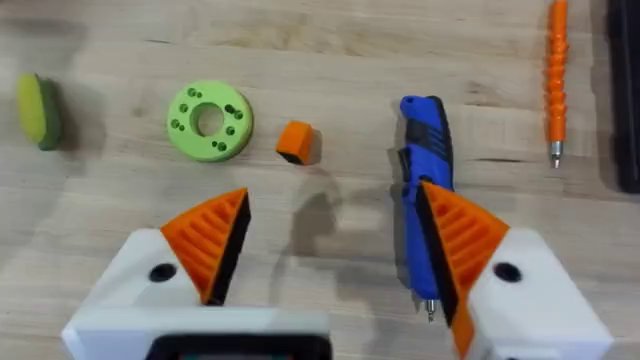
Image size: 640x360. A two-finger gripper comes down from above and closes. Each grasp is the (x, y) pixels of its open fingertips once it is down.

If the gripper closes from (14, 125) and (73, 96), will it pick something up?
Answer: Yes

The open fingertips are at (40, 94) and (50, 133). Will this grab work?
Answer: No

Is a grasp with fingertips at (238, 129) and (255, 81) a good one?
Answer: No

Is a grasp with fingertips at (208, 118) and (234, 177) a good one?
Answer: Yes

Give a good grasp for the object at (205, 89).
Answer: [[215, 121], [241, 83]]

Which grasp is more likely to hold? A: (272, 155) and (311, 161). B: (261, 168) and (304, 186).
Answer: A

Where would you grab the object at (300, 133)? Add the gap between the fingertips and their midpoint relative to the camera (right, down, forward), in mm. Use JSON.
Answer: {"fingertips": [[273, 134], [317, 145]], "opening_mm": 43, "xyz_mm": [-28, -33, 348]}

